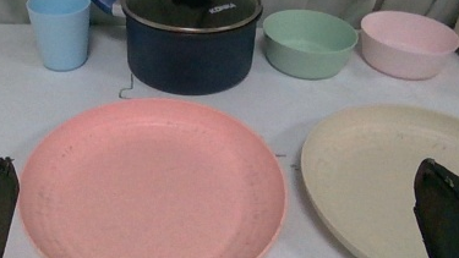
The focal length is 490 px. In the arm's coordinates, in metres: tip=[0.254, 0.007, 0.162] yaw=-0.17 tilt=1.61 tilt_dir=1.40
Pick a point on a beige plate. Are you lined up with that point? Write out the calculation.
Beige plate: pixel (382, 187)
Spot straight below the gripper: below the image
Offset right in the image ≈ 0.200 m
Offset up in the image ≈ 0.255 m
Image right, in the arm's axes = (cos(yaw), sin(yaw)) = (cos(-0.17), sin(-0.17)) = (0.986, -0.169)
Image up, in the arm's axes = (-sin(yaw), cos(yaw)) = (0.169, 0.986)
Move = offset right × image right + offset up × image up = 0.200 × (0.986, -0.169) + 0.255 × (0.169, 0.986) = (0.240, 0.218) m
Goal = tip + move = (0.254, 0.007) + (0.240, 0.218) = (0.494, 0.225) m
Distance to move = √(0.240² + 0.218²) = 0.324 m
Lined up (within 0.02 m)? 0.324 ≥ 0.02, so no
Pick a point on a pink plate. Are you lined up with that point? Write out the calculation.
Pink plate: pixel (152, 201)
Spot straight below the gripper: below the image
Offset right in the image ≈ -0.008 m
Offset up in the image ≈ 0.244 m
Image right, in the arm's axes = (cos(yaw), sin(yaw)) = (cos(-0.17), sin(-0.17)) = (0.986, -0.169)
Image up, in the arm's axes = (-sin(yaw), cos(yaw)) = (0.169, 0.986)
Move = offset right × image right + offset up × image up = -0.008 × (0.986, -0.169) + 0.244 × (0.169, 0.986) = (0.033, 0.242) m
Goal = tip + move = (0.254, 0.007) + (0.033, 0.242) = (0.287, 0.249) m
Distance to move = √(0.033² + 0.242²) = 0.244 m
Lined up (within 0.02 m)? 0.244 ≥ 0.02, so no
